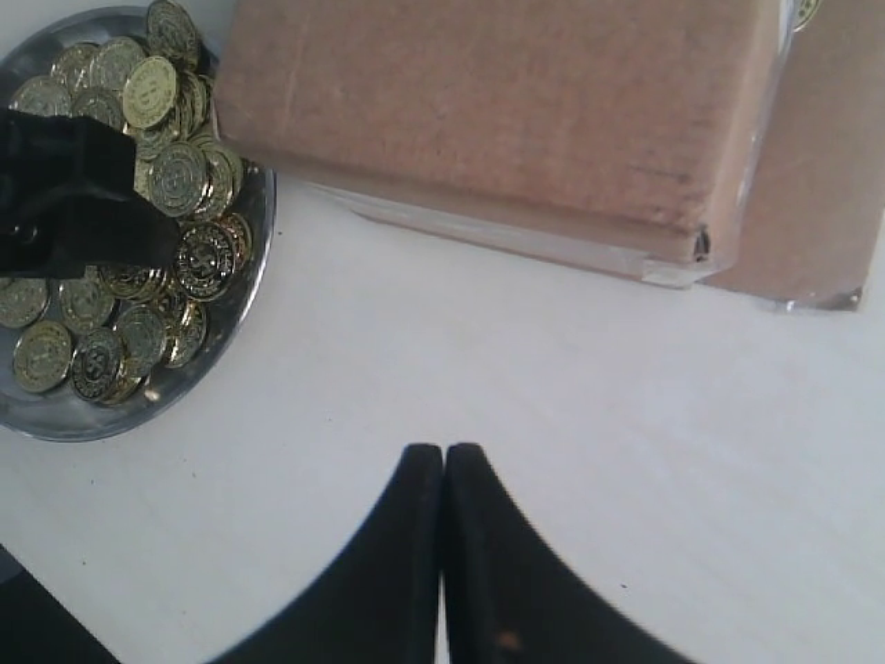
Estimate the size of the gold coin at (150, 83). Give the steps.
Actual span: about 3.3 cm
Edge pixels: (150, 57), (150, 126)
Span in pixels = 126 - 57 = 69 px
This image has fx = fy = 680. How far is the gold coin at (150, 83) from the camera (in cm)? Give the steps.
Distance from the camera = focal length * actual span / span in pixels = 680 * 3.3 / 69 = 32.5 cm
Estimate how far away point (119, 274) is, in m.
0.312
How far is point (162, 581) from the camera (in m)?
0.294
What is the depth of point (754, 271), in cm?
23.2
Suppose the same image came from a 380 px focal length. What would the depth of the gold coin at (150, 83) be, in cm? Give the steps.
Distance from the camera = focal length * actual span / span in pixels = 380 * 3.3 / 69 = 18.2 cm
